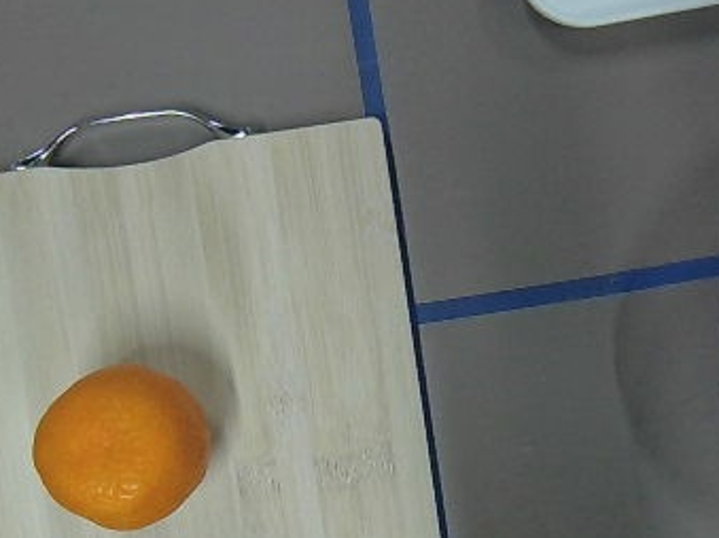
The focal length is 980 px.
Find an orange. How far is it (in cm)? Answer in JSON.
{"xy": [126, 439], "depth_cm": 41.2}
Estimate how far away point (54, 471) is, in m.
0.41
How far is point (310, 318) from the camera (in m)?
0.47
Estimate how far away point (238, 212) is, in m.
0.47
